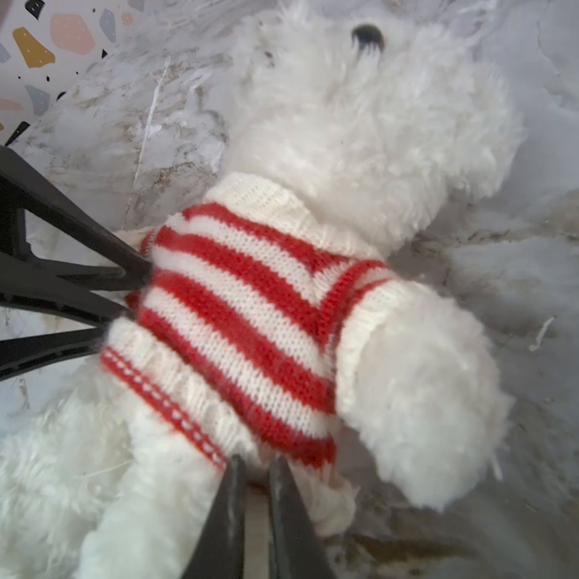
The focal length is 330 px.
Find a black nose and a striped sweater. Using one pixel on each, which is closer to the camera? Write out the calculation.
Black nose: pixel (368, 37), depth ~ 13.4 cm
Striped sweater: pixel (223, 352), depth ~ 10.2 cm
Comparison: 10.2 < 13.4
Closer to the camera: striped sweater
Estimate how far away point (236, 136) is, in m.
0.150
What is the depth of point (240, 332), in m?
0.104
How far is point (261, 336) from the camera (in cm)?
10.2
